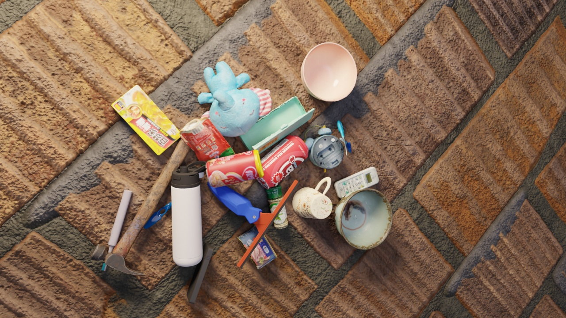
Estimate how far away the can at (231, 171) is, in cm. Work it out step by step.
Edges: (206, 175), (260, 163)
Actual size across the line of sight ≈ 12.9 cm
Size in the image = √((260 − 206)² + (175 − 163)²) = 55 px
Focal length ≈ 410 px
Distance = focal length × actual size ÷ size in the image = 410 × 12.9 ÷ 55 = 96.2 cm
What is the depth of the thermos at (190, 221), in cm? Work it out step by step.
Edges: (189, 164), (186, 266)
Actual size across the line of sight ≈ 23.9 cm
Size in the image = √((189 − 186)² + (266 − 164)²) = 102 px
Distance = focal length × actual size ÷ size in the image = 410 × 23.9 ÷ 102 = 96.1 cm
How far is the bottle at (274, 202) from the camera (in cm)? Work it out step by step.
Edges: (273, 187), (282, 229)
Actual size across the line of sight ≈ 10.9 cm
Size in the image = √((282 − 273)² + (229 − 187)²) = 43 px
Distance = focal length × actual size ÷ size in the image = 410 × 10.9 ÷ 43 = 103.9 cm
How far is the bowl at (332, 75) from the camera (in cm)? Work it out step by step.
Edges: (328, 42), (328, 101)
Actual size across the line of sight ≈ 15.5 cm
Size in the image = 101 − 42 = 59 px
Distance = focal length × actual size ÷ size in the image = 410 × 15.5 ÷ 59 = 107.7 cm
